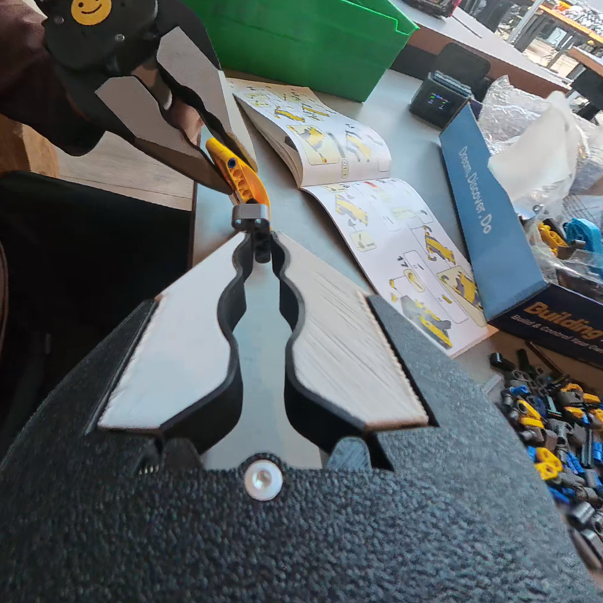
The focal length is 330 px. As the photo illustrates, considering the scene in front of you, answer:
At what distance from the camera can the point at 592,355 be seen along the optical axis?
304 millimetres

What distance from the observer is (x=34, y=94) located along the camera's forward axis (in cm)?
24.1

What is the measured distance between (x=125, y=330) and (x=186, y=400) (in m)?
0.028

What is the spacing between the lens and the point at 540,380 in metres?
0.276

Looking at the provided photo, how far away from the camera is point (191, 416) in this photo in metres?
0.066

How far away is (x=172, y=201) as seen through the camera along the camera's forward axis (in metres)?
1.112

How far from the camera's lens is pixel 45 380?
0.217m

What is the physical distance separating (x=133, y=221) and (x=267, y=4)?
272 mm

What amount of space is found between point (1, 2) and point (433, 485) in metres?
0.394

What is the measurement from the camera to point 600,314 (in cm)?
26.3

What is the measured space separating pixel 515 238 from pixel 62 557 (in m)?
0.329

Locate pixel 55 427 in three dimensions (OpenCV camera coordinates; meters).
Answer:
(-0.047, 0.023, 0.060)

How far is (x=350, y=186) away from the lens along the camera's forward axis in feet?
1.037

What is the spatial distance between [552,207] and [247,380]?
25.6cm

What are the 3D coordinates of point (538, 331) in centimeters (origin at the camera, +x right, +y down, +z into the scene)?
(18.3, 2.0, 28.9)

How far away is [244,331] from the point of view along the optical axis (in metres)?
0.200

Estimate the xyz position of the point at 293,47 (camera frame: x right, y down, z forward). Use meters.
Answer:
(-0.012, -0.306, 0.368)
